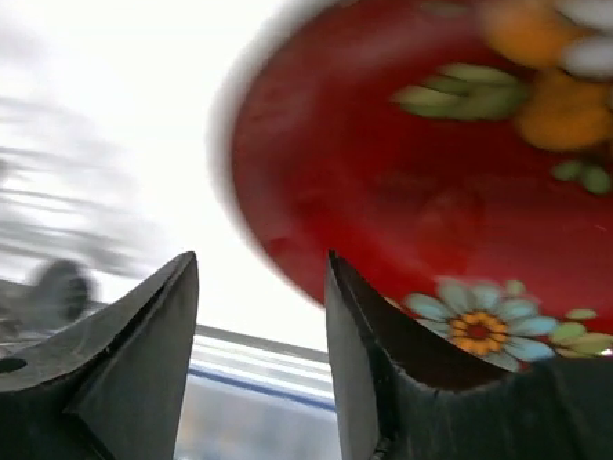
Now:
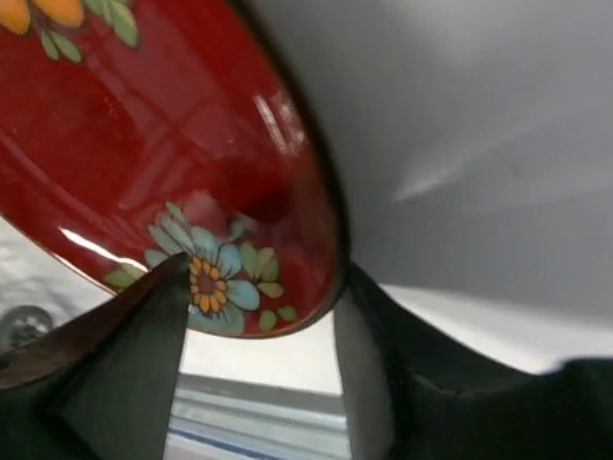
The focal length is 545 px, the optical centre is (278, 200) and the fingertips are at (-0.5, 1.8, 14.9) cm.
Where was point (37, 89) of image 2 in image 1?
[484, 181]
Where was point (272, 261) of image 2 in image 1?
[604, 343]
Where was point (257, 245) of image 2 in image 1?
[593, 328]
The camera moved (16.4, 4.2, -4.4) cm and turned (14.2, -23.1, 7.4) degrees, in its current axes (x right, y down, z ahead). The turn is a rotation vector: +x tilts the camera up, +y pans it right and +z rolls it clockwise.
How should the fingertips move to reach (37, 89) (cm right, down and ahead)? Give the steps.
Match in image 1: (484, 181)
Lens distortion: small
With the camera's turn undone = (484, 181) rotated by (-14.2, 23.1, -7.4) degrees = (813, 282)
Shift in x = 813 - 37 = 776 px
Pixels from centre = 813 - 278 = 535 px
Depth = (focal length × move right - pixels from centre × move ahead) / shift = (545 × 16.4 - 535 × (-4.4)) / 776 = (8938 - (-2354)) / 776 = 11292 / 776 = 14.6 cm
Right of the camera = (x - centre x) × depth / focal length = (37 - 278) × 14.6 / 545 = -6.5 cm
Down from the camera = (y - centre y) × depth / focal length = (89 - 200) × 14.6 / 545 = -3.0 cm
Offset = (right, down, depth) - fingertips = (-6.5, -3.0, 14.6) - (-0.5, 1.8, 14.9) = (-6.0, -4.8, -0.3) cm
Would closing now pinch that exact spot? no
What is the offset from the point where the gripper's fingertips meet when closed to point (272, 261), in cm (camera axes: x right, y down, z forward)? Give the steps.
Match in image 1: (604, 343)
Lens distortion: small
With the camera's turn undone = (604, 343) rotated by (-14.2, 23.1, -7.4) degrees = (1159, 529)
Shift in x = 1159 - 272 = 887 px
Pixels from centre = 1159 - 278 = 881 px
Depth = (focal length × move right - pixels from centre × move ahead) / shift = (545 × 16.4 - 881 × (-4.4)) / 887 = (8938 - (-3876.4)) / 887 = 12814.4 / 887 = 14.4 cm
Right of the camera = (x - centre x) × depth / focal length = (272 - 278) × 14.4 / 545 = -0.2 cm
Down from the camera = (y - centre y) × depth / focal length = (261 - 200) × 14.4 / 545 = 1.6 cm
Offset = (right, down, depth) - fingertips = (-0.2, 1.6, 14.4) - (-0.5, 1.8, 14.9) = (0.3, -0.2, -0.5) cm
Would closing now pinch that exact spot? yes
